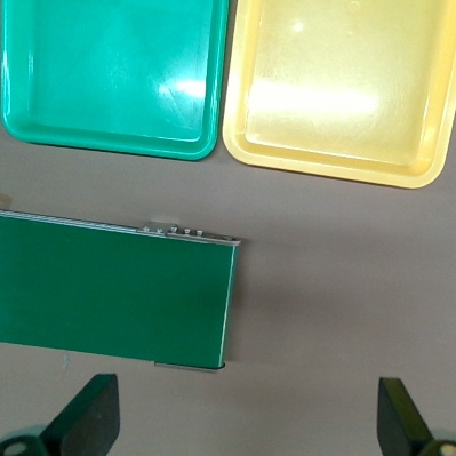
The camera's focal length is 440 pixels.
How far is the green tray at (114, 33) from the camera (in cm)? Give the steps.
True span ≈ 25.4 cm
Edge pixels: (1, 55), (223, 55)
Apparent span = 223 − 1 = 222 px
Depth = focal length × true span ÷ apparent span = 440 × 25.4 ÷ 222 = 50.3 cm
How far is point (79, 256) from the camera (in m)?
0.49
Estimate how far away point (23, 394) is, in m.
0.60
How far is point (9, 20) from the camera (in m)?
0.50
